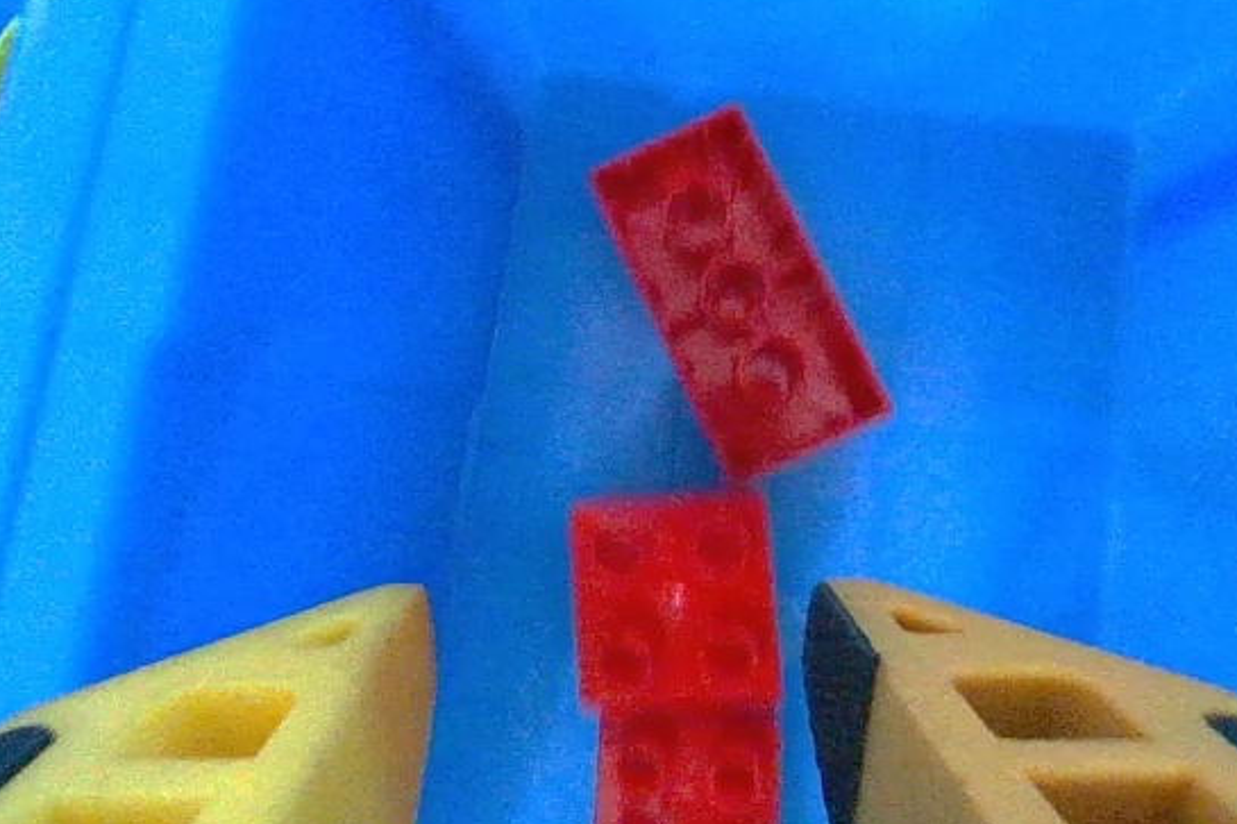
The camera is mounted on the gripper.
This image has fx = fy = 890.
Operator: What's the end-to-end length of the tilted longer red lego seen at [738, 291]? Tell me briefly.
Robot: It measures roughly 6.5 centimetres.
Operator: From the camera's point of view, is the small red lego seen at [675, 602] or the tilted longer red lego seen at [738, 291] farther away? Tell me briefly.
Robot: The more distant is the tilted longer red lego.
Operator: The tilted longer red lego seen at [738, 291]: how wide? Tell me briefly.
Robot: 3.3 centimetres wide.
